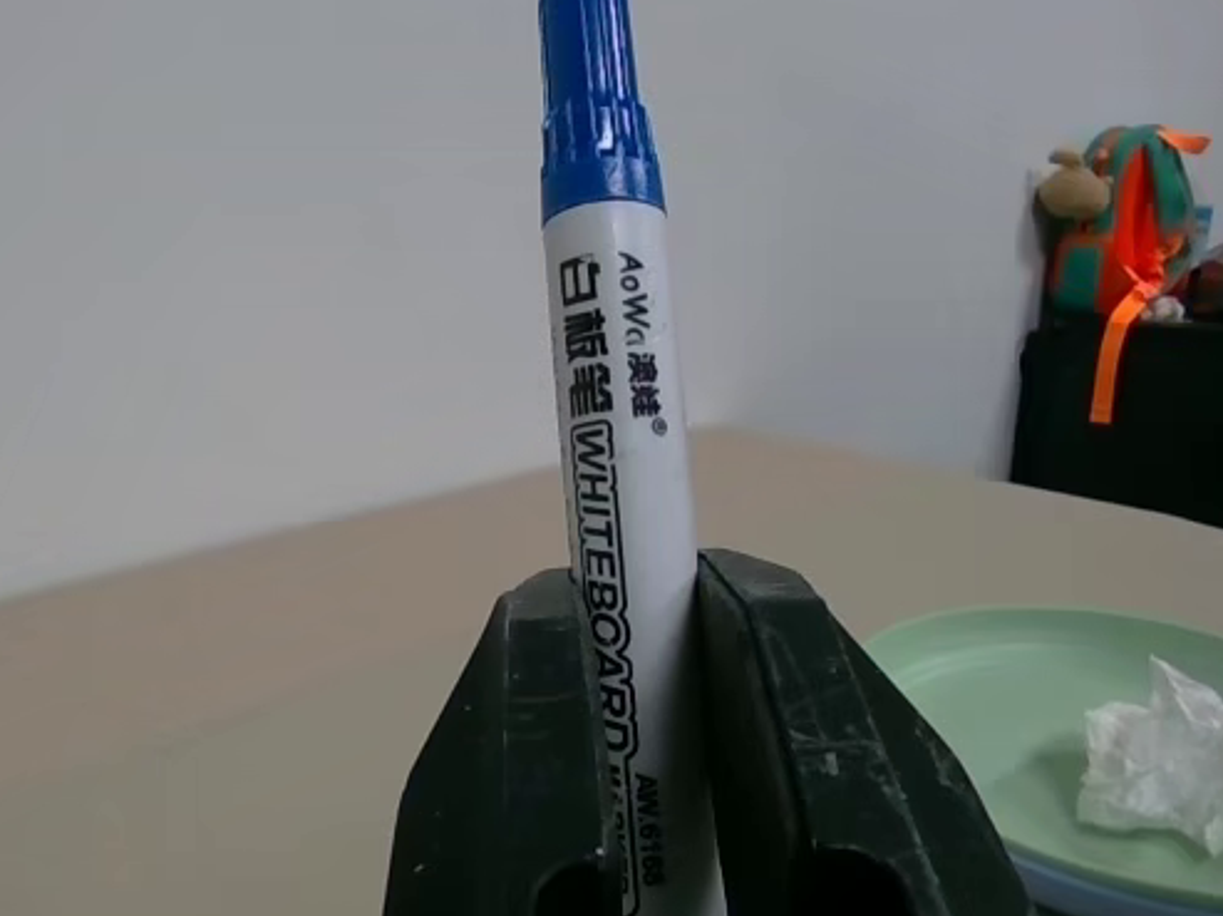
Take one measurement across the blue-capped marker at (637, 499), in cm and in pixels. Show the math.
Actual size ≈ 1.2 cm
Opposite edges: (568, 506), (689, 494)
Size in pixels = √((689 − 568)² + (506 − 494)²) = 122 px
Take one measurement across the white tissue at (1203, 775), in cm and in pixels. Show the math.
Actual size ≈ 4.4 cm
Opposite edges: (1188, 836), (1222, 701)
Size in pixels = √((1222 − 1188)² + (836 − 701)²) = 139 px
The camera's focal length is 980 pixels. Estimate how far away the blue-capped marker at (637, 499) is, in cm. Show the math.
Distance = focal length × actual size / size in pixels = 980 × 1.2 / 122 = 9.6 cm
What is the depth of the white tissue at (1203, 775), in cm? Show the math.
Distance = focal length × actual size / size in pixels = 980 × 4.4 / 139 = 31.0 cm
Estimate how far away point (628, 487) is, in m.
0.095
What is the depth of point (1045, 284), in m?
1.068
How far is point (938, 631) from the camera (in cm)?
39.6
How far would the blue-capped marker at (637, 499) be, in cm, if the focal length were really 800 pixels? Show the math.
Distance = focal length × actual size / size in pixels = 800 × 1.2 / 122 = 7.9 cm
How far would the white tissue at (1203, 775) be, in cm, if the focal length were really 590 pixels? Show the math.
Distance = focal length × actual size / size in pixels = 590 × 4.4 / 139 = 18.7 cm
